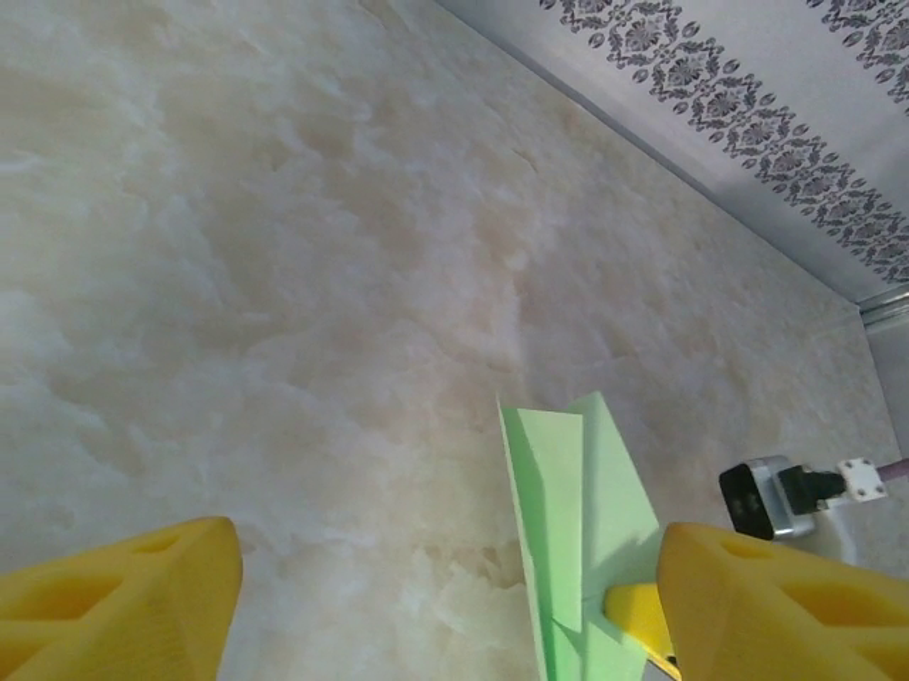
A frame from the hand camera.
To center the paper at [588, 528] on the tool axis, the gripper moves 2.7 inches to the right and 5.1 inches down.
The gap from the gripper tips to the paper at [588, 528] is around 8.0 inches.
